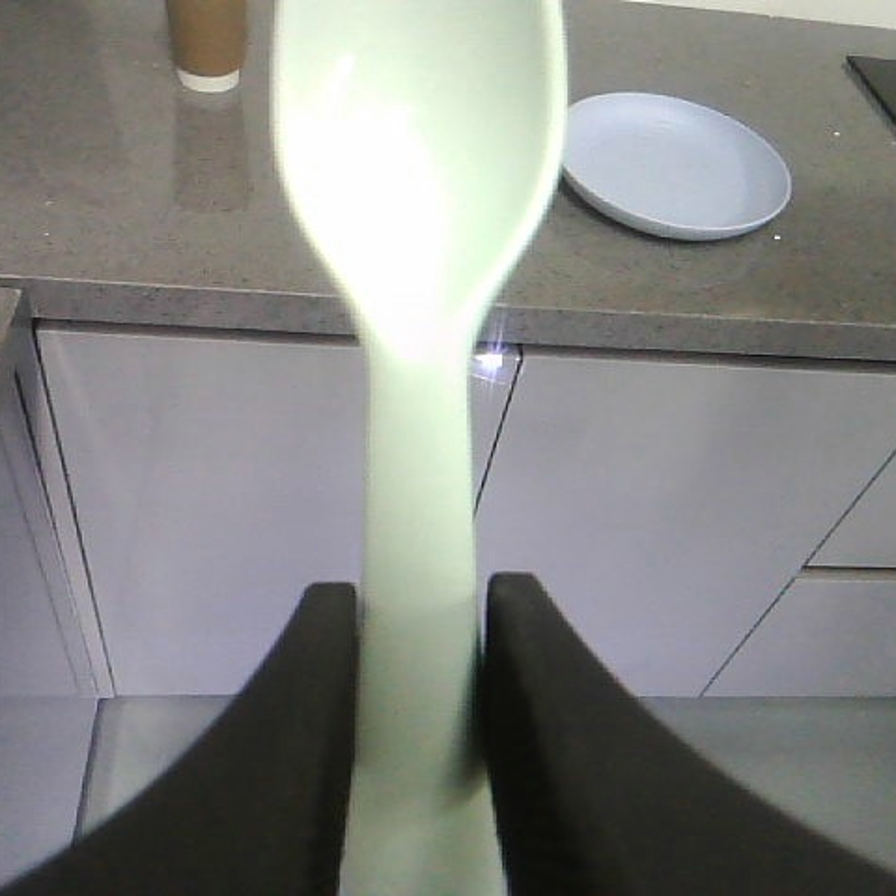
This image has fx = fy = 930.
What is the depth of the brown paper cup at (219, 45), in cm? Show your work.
Real size ≈ 6.7 cm
Edges: (172, 45), (245, 45)
Size in pixels = 245 − 172 = 73 px
Distance = focal length × real size / size in pixels = 930 × 6.7 / 73 = 85.4 cm
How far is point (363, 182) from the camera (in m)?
0.144
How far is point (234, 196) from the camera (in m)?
0.794
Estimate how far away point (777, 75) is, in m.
1.085
